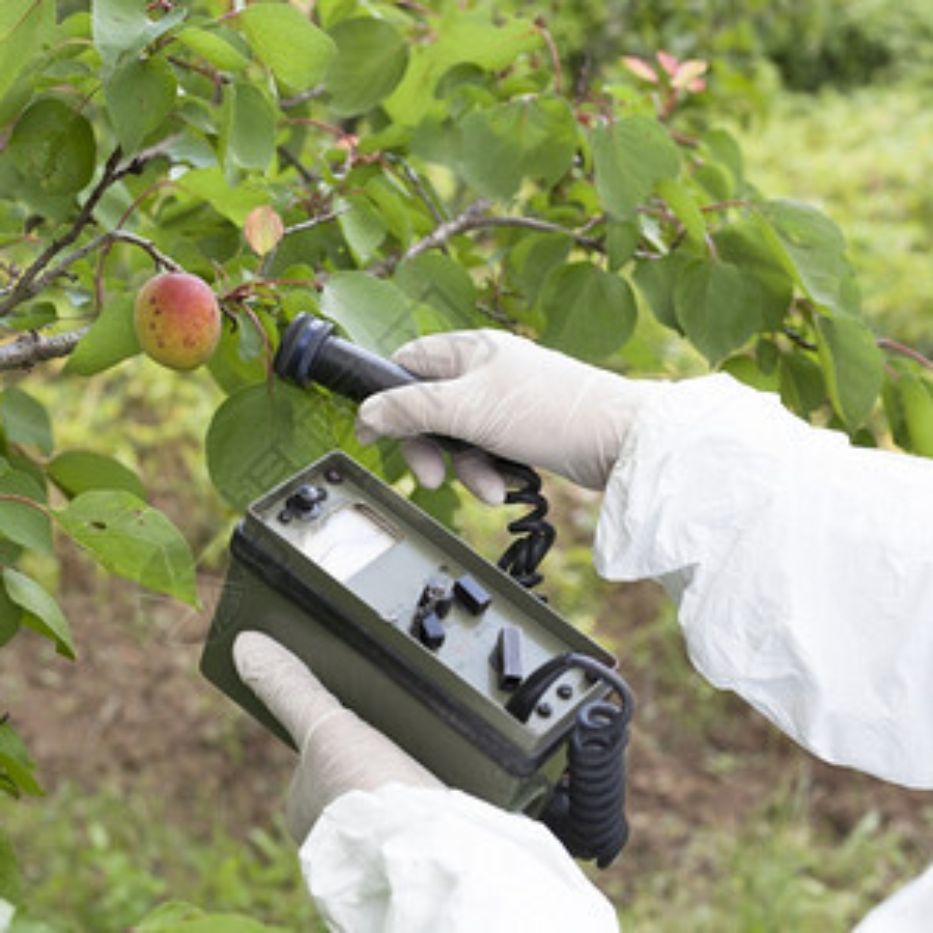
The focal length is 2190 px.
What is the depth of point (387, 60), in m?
1.303
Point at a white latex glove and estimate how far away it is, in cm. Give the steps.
Position in the image: (505, 408)
Opposite edges: (365, 402), (632, 418)
Apparent size = √((632 - 365)² + (418 - 402)²) = 267 px
True size ≈ 14.3 cm
Depth = focal length · true size / apparent size = 2190 · 14.3 / 267 = 117.3 cm
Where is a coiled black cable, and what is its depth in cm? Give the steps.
Position in the image: (586, 763)
Opposite edges: (573, 654), (601, 866)
Apparent size = √((601 - 573)² + (866 - 654)²) = 214 px
True size ≈ 10.0 cm
Depth = focal length · true size / apparent size = 2190 · 10.0 / 214 = 102.3 cm
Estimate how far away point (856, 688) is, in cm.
107.3
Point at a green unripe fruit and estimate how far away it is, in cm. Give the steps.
Position in the image: (178, 321)
Opposite edges: (166, 275), (191, 368)
Apparent size = √((191 - 166)² + (368 - 275)²) = 96 px
True size ≈ 4.7 cm
Depth = focal length · true size / apparent size = 2190 · 4.7 / 96 = 107.2 cm
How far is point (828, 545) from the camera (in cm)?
108.9
